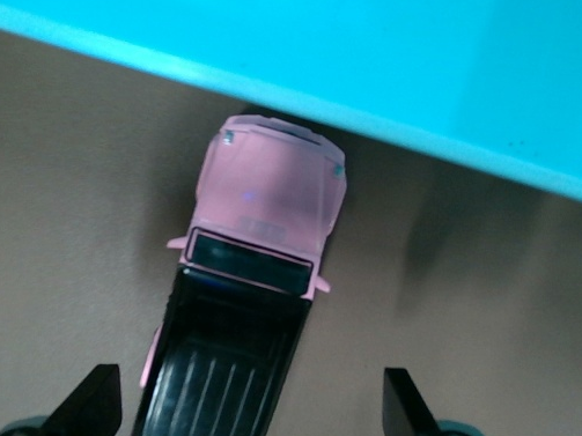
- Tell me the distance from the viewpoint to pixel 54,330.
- ~17cm
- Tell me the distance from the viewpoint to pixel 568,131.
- ~17cm
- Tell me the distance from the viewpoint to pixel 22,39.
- ~16cm
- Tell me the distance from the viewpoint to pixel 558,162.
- ~17cm
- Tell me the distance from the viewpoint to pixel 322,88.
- ~16cm
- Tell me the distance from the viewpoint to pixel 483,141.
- ~17cm
